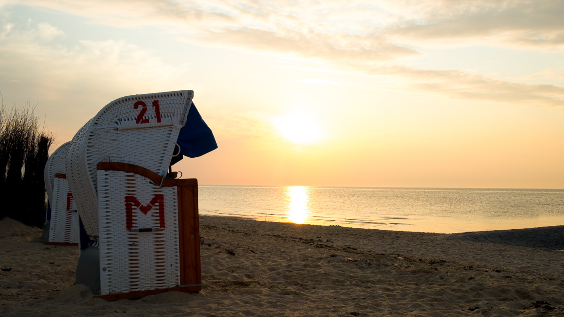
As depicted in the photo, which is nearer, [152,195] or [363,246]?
[152,195]

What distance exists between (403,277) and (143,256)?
4335mm

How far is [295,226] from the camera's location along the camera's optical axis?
1761 centimetres

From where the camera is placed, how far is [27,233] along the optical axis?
10086 mm

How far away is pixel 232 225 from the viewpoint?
17156mm

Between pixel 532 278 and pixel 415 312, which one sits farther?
pixel 532 278

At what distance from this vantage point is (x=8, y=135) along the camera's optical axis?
10977mm

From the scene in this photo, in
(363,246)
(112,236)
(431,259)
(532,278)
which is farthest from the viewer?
(363,246)

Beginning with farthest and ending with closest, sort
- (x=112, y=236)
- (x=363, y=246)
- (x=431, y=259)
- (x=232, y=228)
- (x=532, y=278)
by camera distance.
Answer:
(x=232, y=228) → (x=363, y=246) → (x=431, y=259) → (x=532, y=278) → (x=112, y=236)

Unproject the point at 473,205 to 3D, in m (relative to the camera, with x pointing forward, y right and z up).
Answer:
(45.25, 23.57, -5.83)

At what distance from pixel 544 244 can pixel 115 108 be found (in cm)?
1607

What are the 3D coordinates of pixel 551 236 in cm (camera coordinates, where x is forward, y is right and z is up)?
(1512, 1106, -320)

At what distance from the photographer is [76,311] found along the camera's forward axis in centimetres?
381

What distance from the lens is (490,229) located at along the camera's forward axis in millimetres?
21406

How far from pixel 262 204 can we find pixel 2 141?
3754 centimetres

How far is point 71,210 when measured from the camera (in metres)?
8.53

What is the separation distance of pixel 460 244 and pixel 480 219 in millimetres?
18035

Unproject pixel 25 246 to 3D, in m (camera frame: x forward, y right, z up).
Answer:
(7.86, -5.47, -1.88)

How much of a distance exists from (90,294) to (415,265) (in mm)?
5825

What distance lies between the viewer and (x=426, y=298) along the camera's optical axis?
493 centimetres

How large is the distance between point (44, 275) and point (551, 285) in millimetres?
7876

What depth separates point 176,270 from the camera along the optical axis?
436cm

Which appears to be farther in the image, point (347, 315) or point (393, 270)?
point (393, 270)
